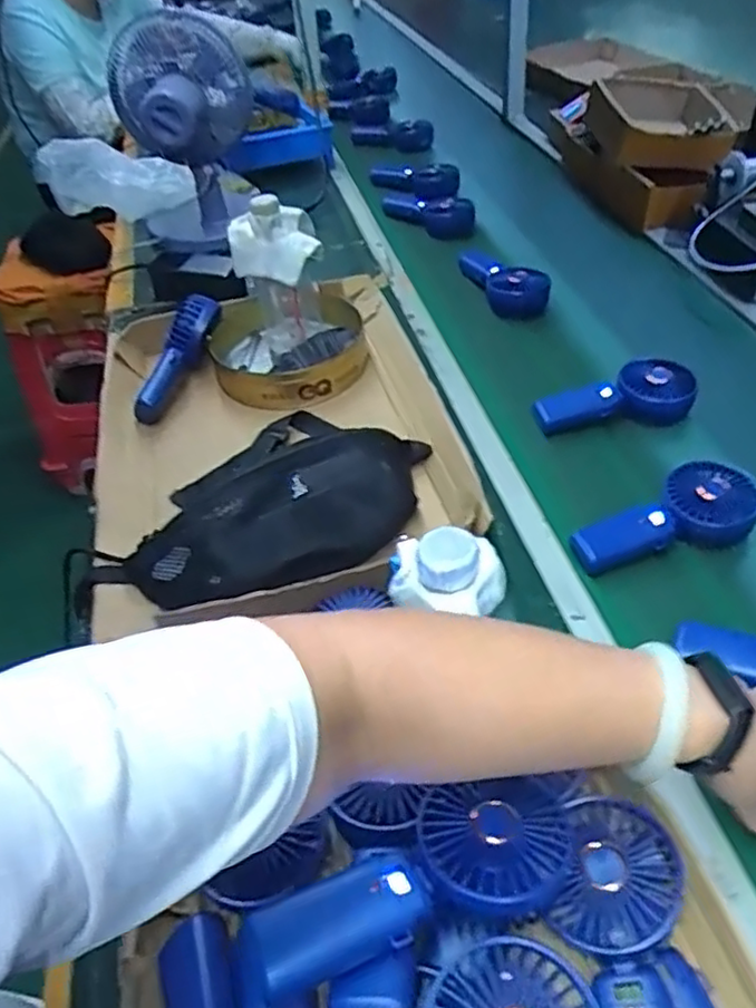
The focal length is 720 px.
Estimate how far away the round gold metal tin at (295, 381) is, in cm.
89.9
